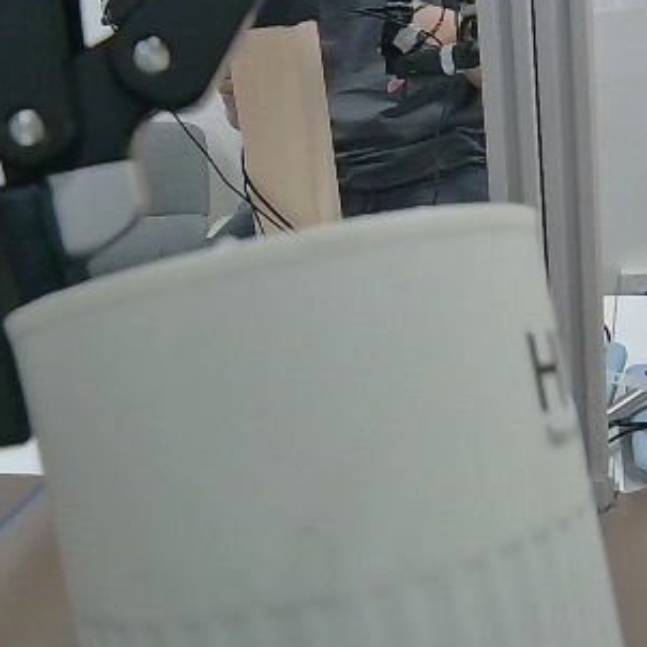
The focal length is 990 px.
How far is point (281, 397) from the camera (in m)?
0.102
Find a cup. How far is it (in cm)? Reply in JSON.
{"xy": [307, 431], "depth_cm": 10.2}
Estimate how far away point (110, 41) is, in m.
0.143
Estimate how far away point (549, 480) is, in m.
0.111
